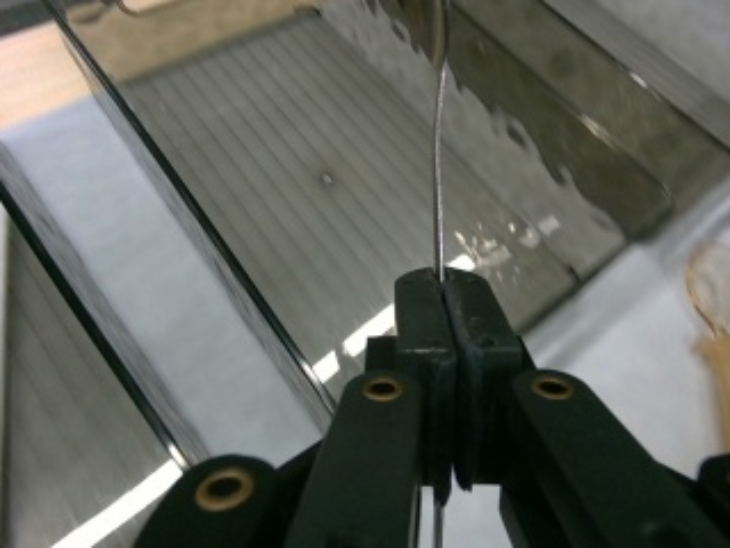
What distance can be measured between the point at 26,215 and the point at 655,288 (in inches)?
10.96

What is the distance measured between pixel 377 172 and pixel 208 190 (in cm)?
8.9

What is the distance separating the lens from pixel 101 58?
0.279 metres

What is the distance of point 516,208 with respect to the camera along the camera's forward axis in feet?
0.865

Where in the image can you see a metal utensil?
(439, 172)

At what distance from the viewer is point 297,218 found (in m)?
0.256

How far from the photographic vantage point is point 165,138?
0.275 meters

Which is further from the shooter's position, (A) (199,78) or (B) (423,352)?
(A) (199,78)

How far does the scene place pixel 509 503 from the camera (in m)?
0.074

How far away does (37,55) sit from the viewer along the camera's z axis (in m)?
0.298

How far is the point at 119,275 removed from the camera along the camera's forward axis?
0.237 meters

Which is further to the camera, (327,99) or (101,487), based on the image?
(327,99)

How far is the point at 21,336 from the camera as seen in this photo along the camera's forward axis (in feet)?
0.715

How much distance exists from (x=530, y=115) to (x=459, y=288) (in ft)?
0.503

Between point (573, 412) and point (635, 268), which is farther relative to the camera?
point (635, 268)

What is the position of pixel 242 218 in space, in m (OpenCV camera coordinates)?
(-0.061, -0.028, 0.254)

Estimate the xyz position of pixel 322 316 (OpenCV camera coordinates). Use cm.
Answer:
(-1.9, 2.0, 23.2)

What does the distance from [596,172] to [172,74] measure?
0.242 meters
